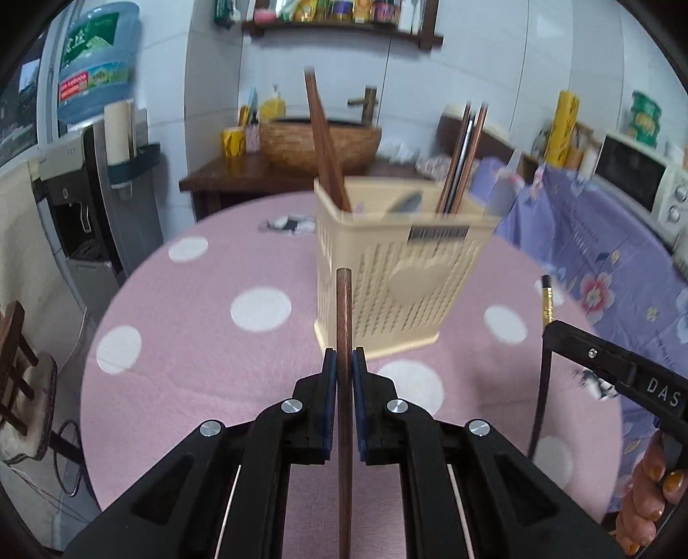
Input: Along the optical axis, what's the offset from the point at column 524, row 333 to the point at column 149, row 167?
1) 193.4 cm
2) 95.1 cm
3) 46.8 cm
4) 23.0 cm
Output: 4)
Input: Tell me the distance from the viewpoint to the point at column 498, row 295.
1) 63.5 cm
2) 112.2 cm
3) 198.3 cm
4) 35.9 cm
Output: 4)
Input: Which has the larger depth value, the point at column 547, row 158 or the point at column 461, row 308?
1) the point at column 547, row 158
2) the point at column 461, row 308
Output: 1)
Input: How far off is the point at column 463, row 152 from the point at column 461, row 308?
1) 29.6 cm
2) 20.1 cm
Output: 2)
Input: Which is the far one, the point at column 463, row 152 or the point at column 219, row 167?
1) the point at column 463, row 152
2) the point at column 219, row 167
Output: 2)
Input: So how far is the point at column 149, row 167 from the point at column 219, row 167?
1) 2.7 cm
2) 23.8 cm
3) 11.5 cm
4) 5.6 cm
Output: 2)
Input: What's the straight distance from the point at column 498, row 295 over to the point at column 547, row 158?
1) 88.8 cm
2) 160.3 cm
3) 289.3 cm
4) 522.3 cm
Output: 1)
